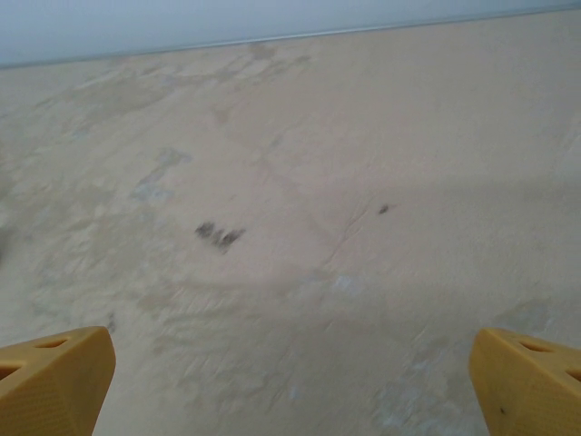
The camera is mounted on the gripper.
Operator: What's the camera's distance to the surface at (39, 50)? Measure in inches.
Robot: It's roughly 21.6 inches from the lens.
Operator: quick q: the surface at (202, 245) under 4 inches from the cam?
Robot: Nope.
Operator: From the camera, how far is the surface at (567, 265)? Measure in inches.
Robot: Close to 6.8 inches.
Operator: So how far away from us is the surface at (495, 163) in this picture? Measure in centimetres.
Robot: About 22.3 centimetres.
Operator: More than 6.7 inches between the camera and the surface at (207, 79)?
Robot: Yep.
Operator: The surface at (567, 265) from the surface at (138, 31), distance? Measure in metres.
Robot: Estimated: 0.562 metres.
